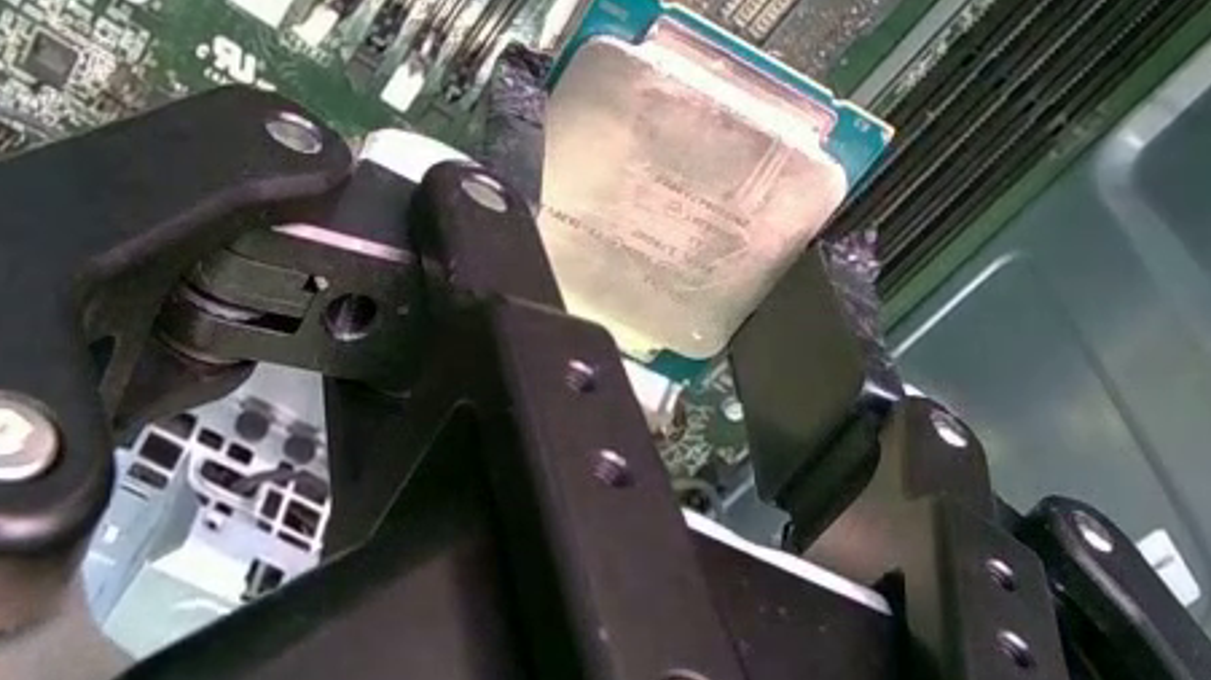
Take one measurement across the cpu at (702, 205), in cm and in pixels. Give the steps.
Actual size ≈ 4.0 cm
Edges: (548, 115), (793, 259)
Size in pixels = √((793 - 548)² + (259 - 115)²) = 284 px
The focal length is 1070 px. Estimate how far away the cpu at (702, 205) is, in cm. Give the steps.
Distance from the camera = focal length × actual size / size in pixels = 1070 × 4.0 / 284 = 15.1 cm
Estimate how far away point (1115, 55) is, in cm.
24.7
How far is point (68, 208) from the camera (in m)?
0.080
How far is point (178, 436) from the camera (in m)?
0.323
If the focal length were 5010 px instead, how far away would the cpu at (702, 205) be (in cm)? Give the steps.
Distance from the camera = focal length × actual size / size in pixels = 5010 × 4.0 / 284 = 70.6 cm
